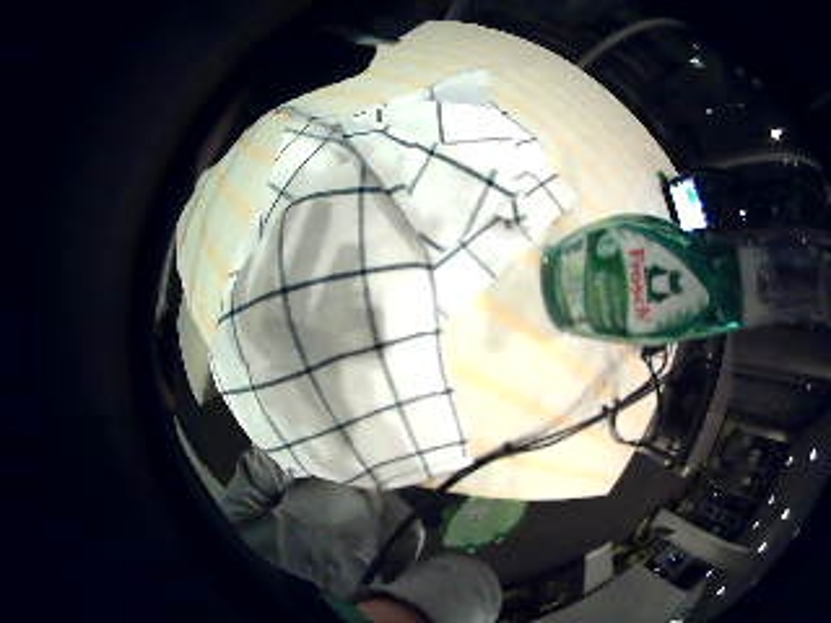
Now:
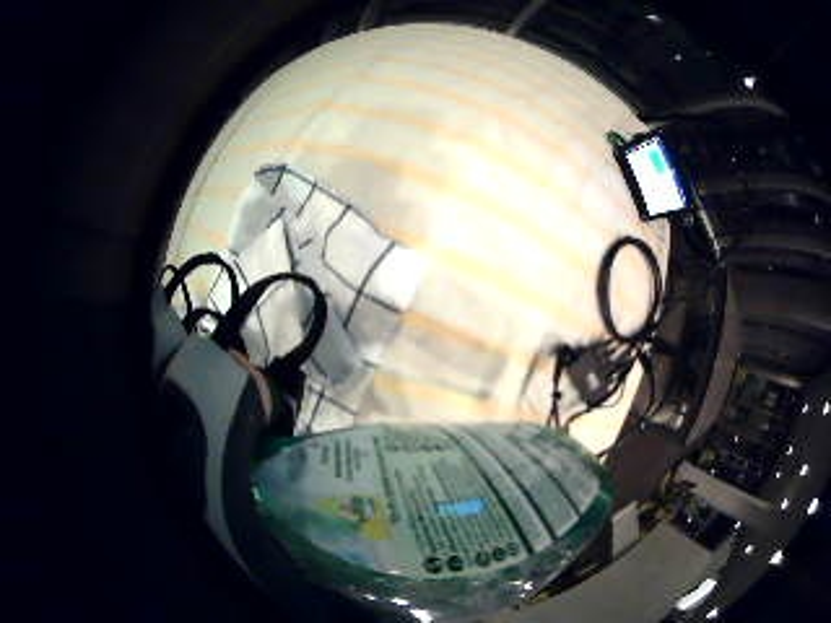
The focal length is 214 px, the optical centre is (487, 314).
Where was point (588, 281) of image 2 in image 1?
hidden
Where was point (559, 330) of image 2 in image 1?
hidden
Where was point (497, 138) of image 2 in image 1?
[606, 148]
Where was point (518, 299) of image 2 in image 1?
hidden
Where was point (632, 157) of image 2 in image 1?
[673, 189]
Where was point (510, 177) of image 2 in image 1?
[614, 172]
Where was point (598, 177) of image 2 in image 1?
[654, 194]
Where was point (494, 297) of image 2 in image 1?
hidden
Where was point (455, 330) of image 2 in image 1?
hidden
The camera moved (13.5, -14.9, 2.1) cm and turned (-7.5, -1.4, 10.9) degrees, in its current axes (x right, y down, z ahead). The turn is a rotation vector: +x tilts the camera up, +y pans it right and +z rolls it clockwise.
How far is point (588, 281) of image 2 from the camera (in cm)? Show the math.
Same point in image 1: hidden, so can't triangulate
Depth: about 22.7 cm
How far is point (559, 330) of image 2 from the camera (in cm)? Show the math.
Same point in image 1: hidden, so can't triangulate
Depth: about 22.1 cm
